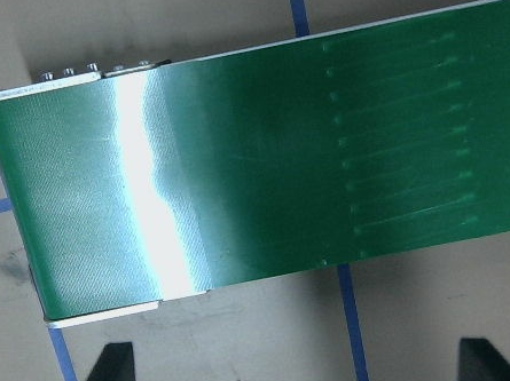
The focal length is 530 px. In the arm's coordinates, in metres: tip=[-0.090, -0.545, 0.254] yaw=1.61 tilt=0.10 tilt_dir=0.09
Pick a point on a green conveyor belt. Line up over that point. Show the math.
Green conveyor belt: at (185, 177)
Where the gripper would land: (268, 191)
Error right in the image ≈ -0.054 m
Error up in the image ≈ 0.009 m
Image right, in the arm's axes = (cos(yaw), sin(yaw)) = (cos(1.61), sin(1.61)) = (-0.039, 0.999)
Image up, in the arm's axes = (-sin(yaw), cos(yaw)) = (-0.999, -0.039)
Move = error right * image right + error up * image up = -0.054 * (-0.039, 0.999) + 0.009 * (-0.999, -0.039) = (-0.007, -0.054) m
Target = tip + move = (-0.090, -0.545) + (-0.007, -0.054) = (-0.097, -0.599) m
Length of the move = sqrt((-0.007)^2 + (-0.054)^2) = 0.054 m
Lined up already (within 0.02 m)? 0.054 >= 0.02, so no
